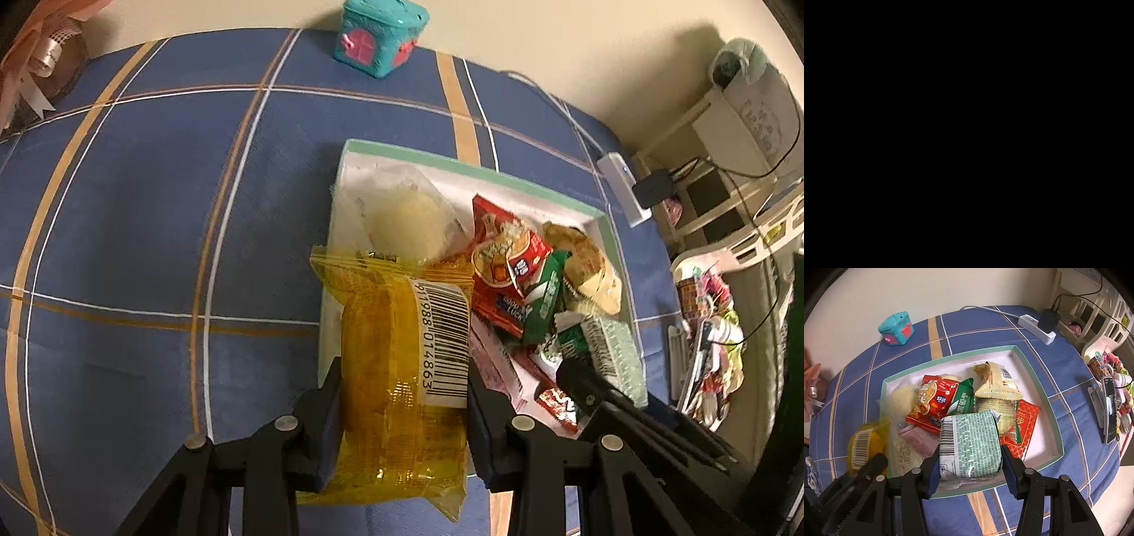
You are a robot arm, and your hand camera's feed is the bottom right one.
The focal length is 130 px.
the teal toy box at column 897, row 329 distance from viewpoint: 23 cm
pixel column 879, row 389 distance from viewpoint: 24 cm
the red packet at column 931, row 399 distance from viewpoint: 17 cm
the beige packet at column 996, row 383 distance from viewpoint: 16 cm
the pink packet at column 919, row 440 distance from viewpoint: 16 cm
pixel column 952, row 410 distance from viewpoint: 17 cm
